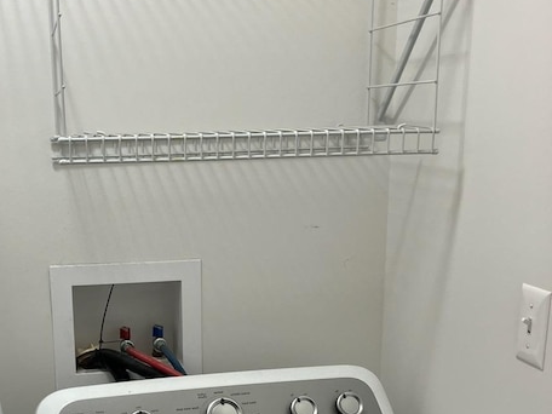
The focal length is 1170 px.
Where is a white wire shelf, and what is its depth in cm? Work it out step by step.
Pixel: (241, 143)
Edge pixels: (56, 150), (433, 139)
Size in pixels = sqrt((433 - 56)^2 + (150 - 139)^2) = 377 px
Actual size: about 62.4 cm
Depth = focal length * actual size / size in pixels = 1170 * 62.4 / 377 = 193.7 cm
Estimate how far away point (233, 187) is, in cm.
200.0
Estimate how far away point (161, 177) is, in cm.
197.4
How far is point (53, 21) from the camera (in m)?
1.88
